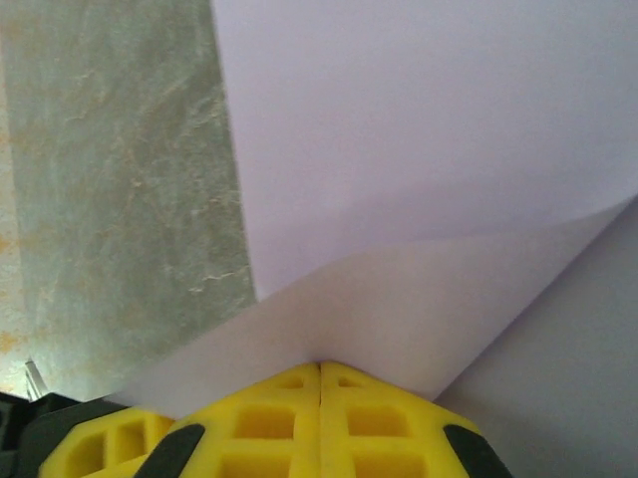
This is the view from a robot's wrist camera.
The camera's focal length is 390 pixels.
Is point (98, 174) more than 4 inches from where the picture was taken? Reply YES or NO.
YES
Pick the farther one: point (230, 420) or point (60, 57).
point (60, 57)
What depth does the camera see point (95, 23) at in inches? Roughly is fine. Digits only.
9
